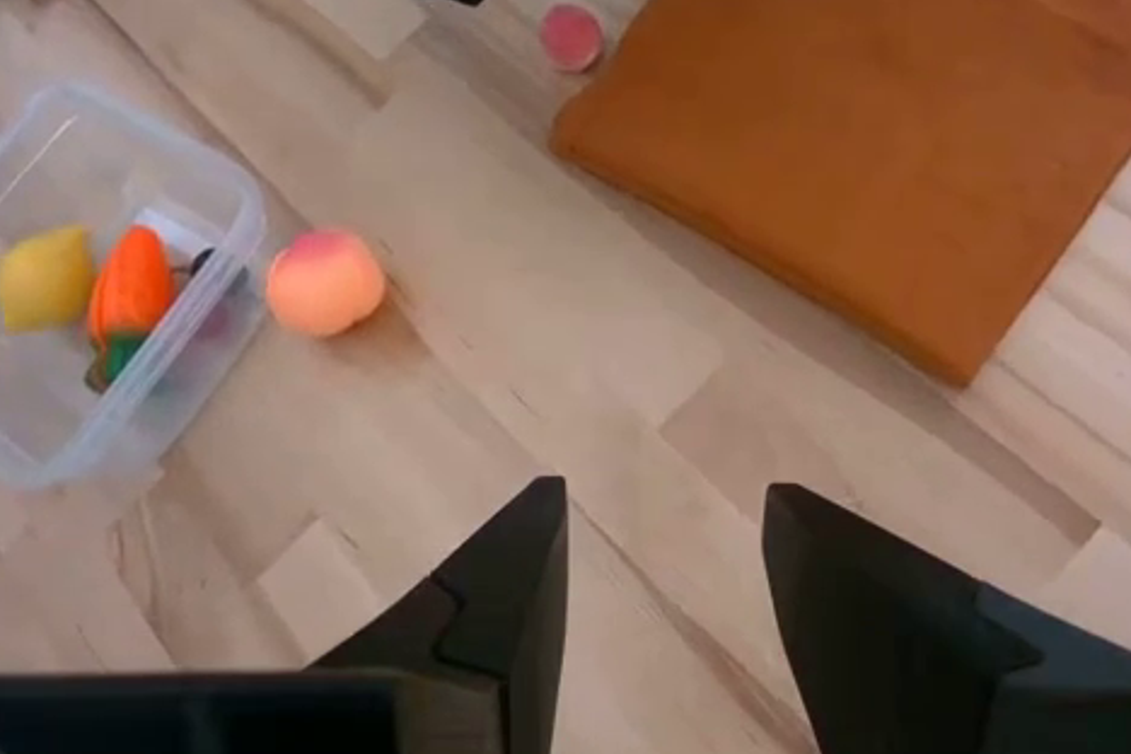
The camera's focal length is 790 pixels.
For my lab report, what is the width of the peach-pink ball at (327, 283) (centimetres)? Looks like 5.3 cm.
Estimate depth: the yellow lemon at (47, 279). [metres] I'd say 0.400 m.
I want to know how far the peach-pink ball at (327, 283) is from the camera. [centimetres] Estimated at 35.9 cm.
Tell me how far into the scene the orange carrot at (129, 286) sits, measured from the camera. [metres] The camera is 0.380 m from the orange carrot at (129, 286).
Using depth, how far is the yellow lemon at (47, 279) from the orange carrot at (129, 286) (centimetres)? My estimate is 5.9 cm.
